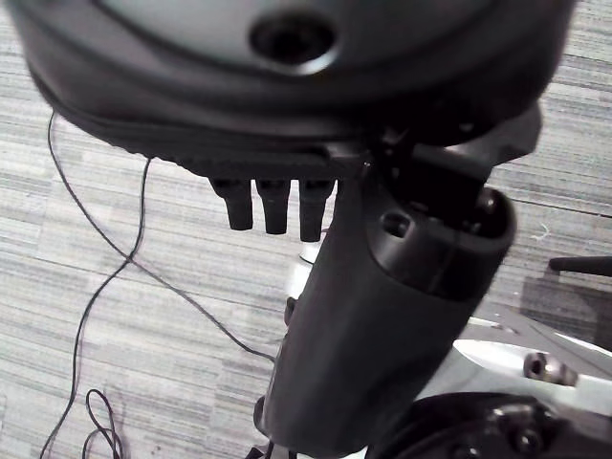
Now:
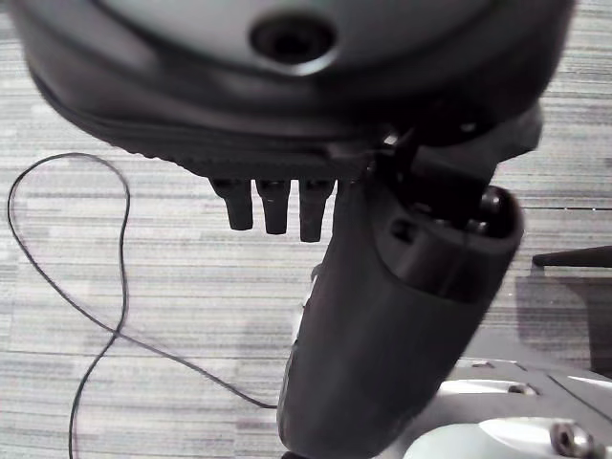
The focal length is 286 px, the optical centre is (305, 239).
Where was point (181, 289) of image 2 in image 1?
moved
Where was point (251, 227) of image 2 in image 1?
on the gripper
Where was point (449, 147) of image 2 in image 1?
on the gripper
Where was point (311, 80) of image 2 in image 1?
on the gripper
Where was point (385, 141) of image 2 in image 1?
on the gripper
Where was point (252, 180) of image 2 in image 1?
on the gripper
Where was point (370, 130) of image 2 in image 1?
on the gripper
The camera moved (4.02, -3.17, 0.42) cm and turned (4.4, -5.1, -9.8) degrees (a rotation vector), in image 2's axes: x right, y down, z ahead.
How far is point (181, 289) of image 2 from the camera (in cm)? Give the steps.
Same point in image 1: it moved, so can't triangulate
Depth by eye ~ 6.5 cm
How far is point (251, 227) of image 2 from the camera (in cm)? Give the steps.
Same point in image 1: it moves with the camera, so can't triangulate
Depth by eye ~ 7.3 cm
